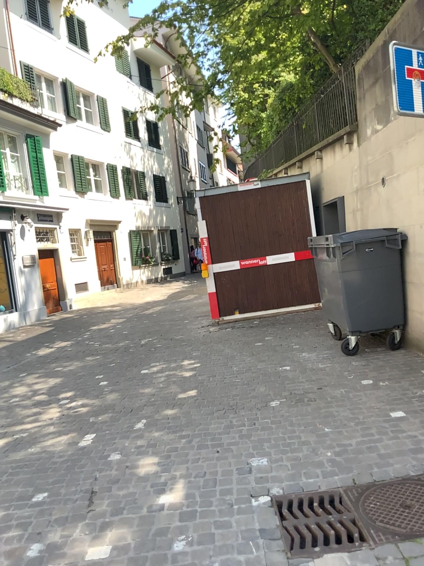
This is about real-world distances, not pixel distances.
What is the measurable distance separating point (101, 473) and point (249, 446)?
997 millimetres

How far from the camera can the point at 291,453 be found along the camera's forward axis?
3.04m

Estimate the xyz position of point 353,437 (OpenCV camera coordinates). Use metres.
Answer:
(0.93, 1.04, 3.13)

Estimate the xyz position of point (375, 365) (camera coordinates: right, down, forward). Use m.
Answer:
(1.59, 0.82, 4.60)

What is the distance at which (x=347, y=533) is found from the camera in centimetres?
219

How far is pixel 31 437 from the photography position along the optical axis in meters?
3.93

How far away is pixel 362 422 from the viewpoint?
132 inches

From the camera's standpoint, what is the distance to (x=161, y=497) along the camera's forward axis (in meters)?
2.68

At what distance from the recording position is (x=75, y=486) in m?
2.95

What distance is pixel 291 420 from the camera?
3566 millimetres

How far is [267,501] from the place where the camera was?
252 cm

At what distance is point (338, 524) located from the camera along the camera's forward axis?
7.43ft

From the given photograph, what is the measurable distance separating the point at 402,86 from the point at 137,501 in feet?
11.6

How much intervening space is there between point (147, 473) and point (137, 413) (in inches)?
48.2

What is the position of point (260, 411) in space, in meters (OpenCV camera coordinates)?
(0.39, 1.06, 3.84)
